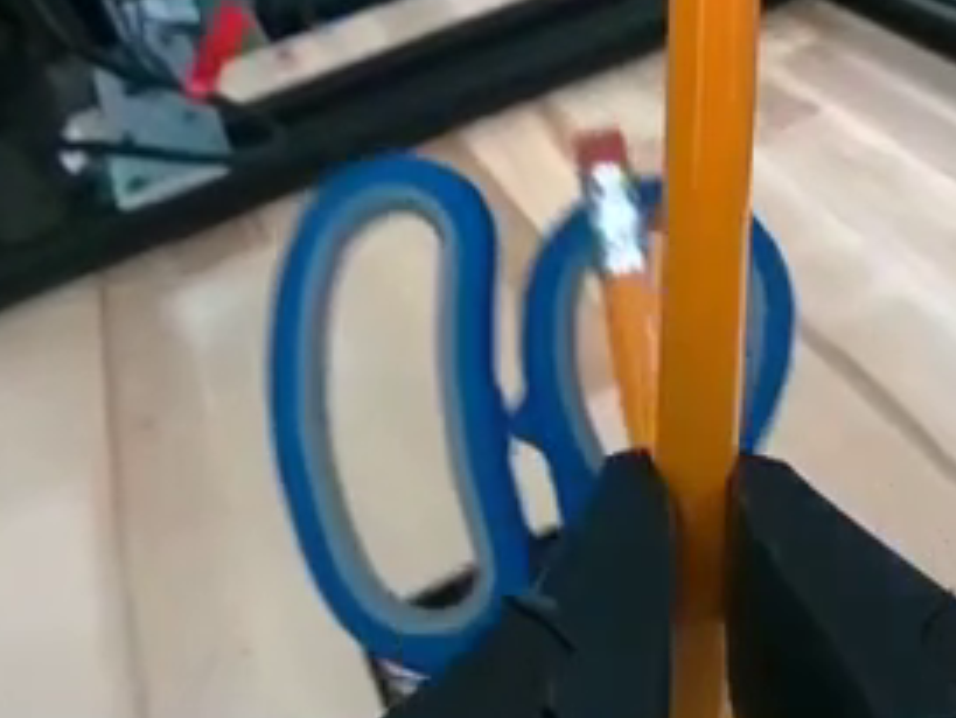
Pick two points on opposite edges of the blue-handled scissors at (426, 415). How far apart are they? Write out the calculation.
Actual size ≈ 4.4 cm
Endpoints: (271, 423), (586, 408)
Apparent size = sqrt((586 - 271)^2 + (423 - 408)^2) = 315 px
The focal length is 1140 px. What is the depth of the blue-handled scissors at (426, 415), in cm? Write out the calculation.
Depth = focal length * actual size / apparent size = 1140 * 4.4 / 315 = 15.9 cm
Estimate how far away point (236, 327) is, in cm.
42.0
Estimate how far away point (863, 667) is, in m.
0.07
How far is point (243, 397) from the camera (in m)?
0.38
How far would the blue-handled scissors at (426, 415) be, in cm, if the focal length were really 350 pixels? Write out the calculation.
Depth = focal length * actual size / apparent size = 350 * 4.4 / 315 = 4.9 cm
